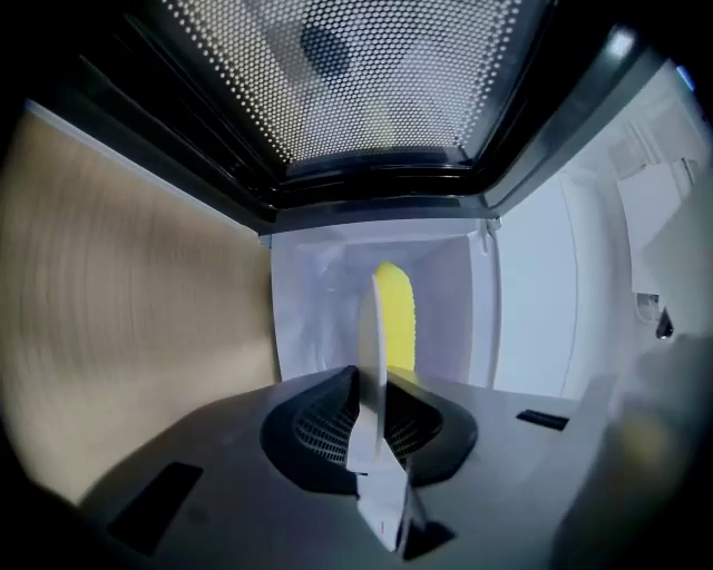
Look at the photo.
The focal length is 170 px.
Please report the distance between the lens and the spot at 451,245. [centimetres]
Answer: Estimated at 14.9cm.
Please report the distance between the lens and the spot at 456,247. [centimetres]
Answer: Estimated at 14.7cm.
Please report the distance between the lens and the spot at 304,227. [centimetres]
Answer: Estimated at 13.4cm.
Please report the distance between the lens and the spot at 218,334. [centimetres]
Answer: Estimated at 10.0cm.
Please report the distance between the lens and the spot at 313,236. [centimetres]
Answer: Estimated at 14.8cm.
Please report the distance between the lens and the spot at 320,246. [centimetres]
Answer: Estimated at 16.1cm.
